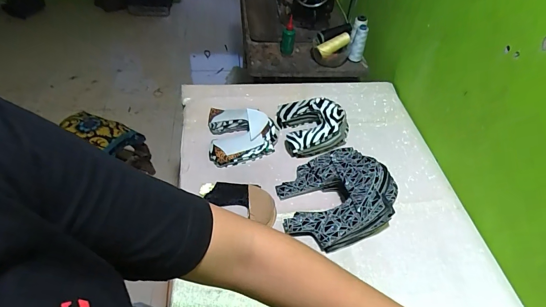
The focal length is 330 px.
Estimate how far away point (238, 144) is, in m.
0.76
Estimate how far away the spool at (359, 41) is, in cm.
105.0
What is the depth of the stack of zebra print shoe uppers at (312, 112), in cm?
80.5
